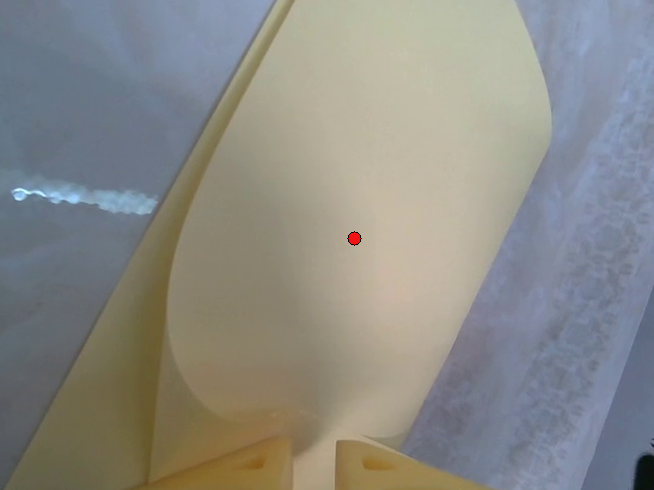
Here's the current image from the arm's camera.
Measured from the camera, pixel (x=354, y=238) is 9.3 cm away.
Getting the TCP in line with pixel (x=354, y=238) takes 0.8 cm right and 4.0 cm up.
